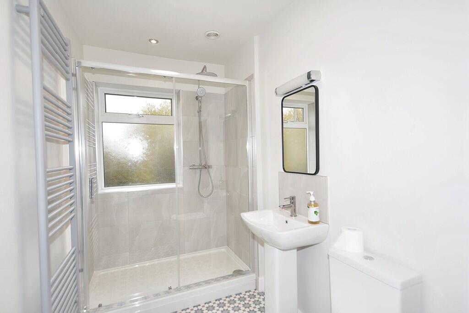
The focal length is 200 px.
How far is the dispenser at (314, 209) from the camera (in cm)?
124.1
